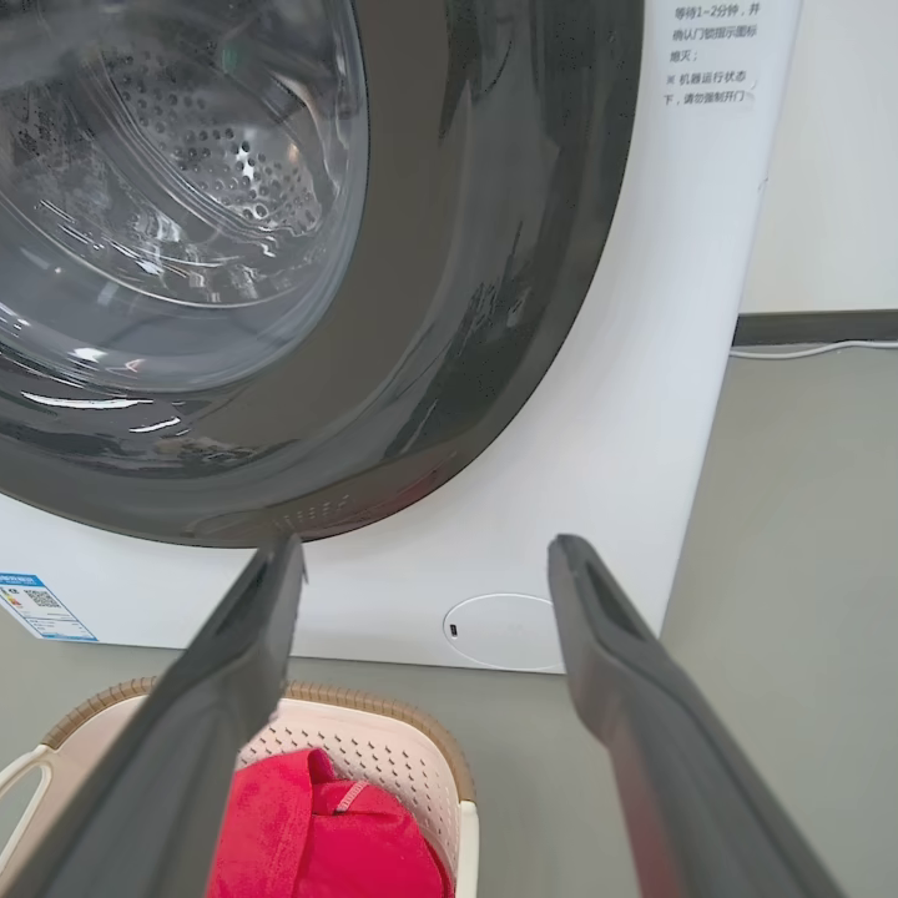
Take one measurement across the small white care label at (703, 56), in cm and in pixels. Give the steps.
Physical span ≈ 3.3 cm
Opposite edges: (662, 56), (758, 56)
Span in pixels = 758 - 662 = 96 px
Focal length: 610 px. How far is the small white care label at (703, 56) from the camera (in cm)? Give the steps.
Distance from the camera = focal length * physical span / span in pixels = 610 * 3.3 / 96 = 21.0 cm
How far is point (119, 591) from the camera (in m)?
0.53
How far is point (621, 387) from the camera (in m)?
0.30
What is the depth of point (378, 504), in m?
0.34
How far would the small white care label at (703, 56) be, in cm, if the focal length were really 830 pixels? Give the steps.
Distance from the camera = focal length * physical span / span in pixels = 830 * 3.3 / 96 = 28.5 cm
